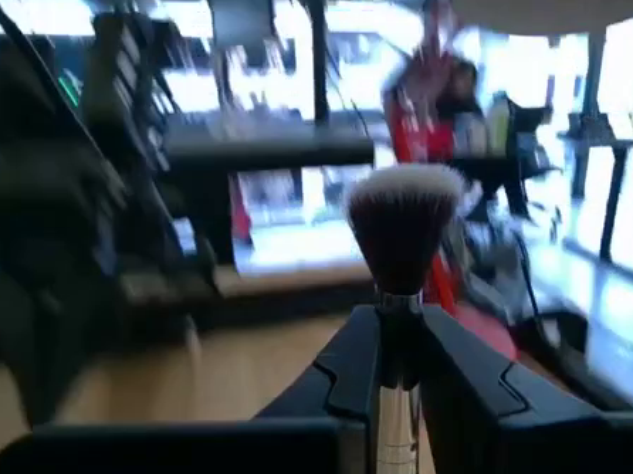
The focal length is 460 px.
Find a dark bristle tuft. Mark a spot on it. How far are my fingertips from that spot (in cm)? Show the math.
Where the fingertips would meet: pixel (406, 323), depth: about 10.9 cm
Dark bristle tuft: pixel (402, 202), depth: about 9.1 cm
Forward = object depth - fingertip depth = 9.1 - 10.9 = -1.8 cm
Right of the fingertips: about -0.2 cm
Down from the fingertips: about -2.7 cm
Distance = sqrt(forward^2 + right^2 + down^2) = sqrt((-1.8)^2 + (-0.2)^2 + (-2.7)^2) = 3.3 cm
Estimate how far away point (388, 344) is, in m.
0.10
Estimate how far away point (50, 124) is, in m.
0.28
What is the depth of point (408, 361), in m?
0.10
